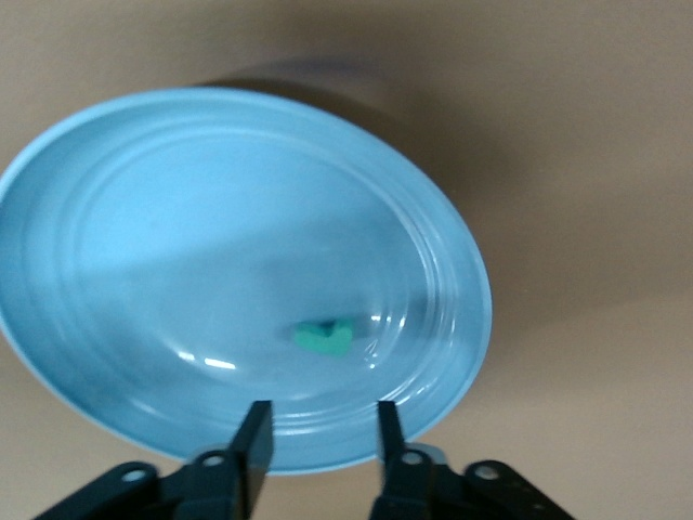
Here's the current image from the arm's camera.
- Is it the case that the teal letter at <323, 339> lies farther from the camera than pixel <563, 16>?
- Yes.
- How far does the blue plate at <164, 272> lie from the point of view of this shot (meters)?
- Approx. 0.172 m.
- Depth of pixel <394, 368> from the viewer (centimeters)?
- Approx. 20.1 cm.
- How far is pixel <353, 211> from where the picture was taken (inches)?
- Approx. 6.2 in.
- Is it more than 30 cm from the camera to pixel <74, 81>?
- No.
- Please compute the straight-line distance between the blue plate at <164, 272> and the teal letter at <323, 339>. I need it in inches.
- Approx. 2.9 in.
